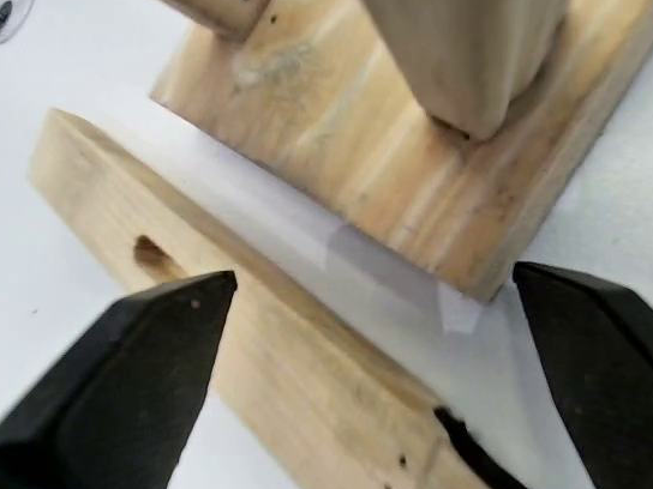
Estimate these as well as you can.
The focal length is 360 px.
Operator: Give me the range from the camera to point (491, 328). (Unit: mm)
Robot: 102 mm
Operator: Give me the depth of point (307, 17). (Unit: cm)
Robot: 13.6 cm
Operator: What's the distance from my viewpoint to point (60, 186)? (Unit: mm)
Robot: 183 mm
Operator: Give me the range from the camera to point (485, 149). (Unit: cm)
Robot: 9.5 cm
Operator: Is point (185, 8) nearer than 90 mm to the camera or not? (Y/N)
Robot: N
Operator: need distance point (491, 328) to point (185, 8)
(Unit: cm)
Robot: 15.0 cm
